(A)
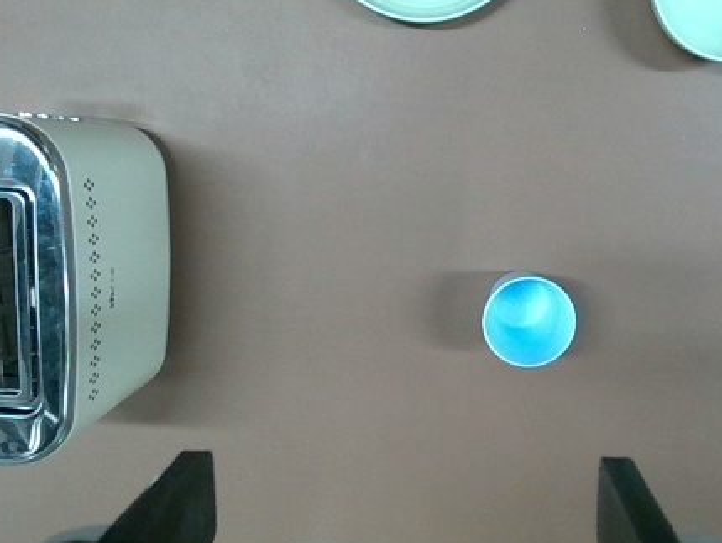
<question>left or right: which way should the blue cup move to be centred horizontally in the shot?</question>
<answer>left</answer>
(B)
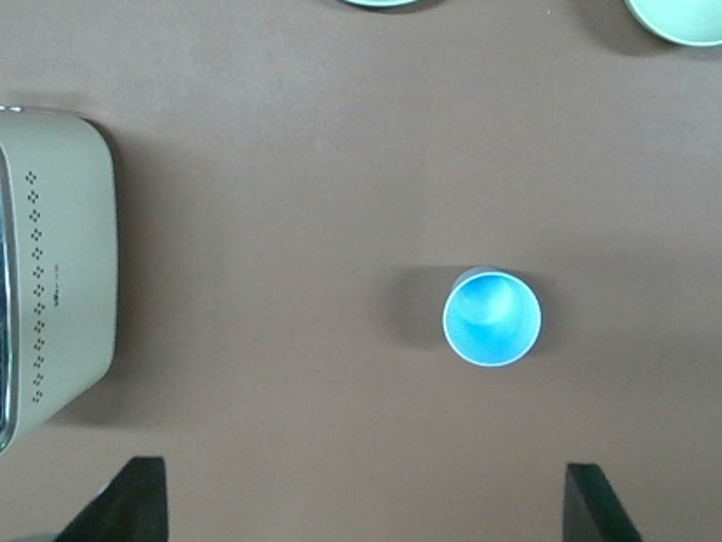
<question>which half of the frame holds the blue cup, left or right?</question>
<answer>right</answer>
